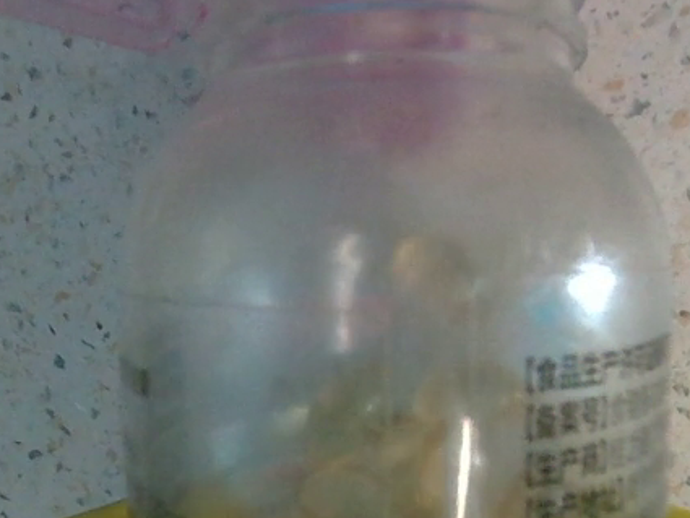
Q: Distance, the surface at (359, 205) to the surface at (83, 450) (millimetres)?
A: 124
Q: depth of the surface at (189, 185)
I need it in millimetres.
A: 51
Q: Please tell me the depth of the surface at (78, 60) as seen from the camera. I need it in millimetres.
A: 125
Q: Give the depth of the surface at (83, 450) relative to the camera. I need it in millimetres.
A: 144
Q: Depth check: which is nearer the camera, the surface at (359, 205) or the surface at (111, 192)?
A: surface at (359, 205)
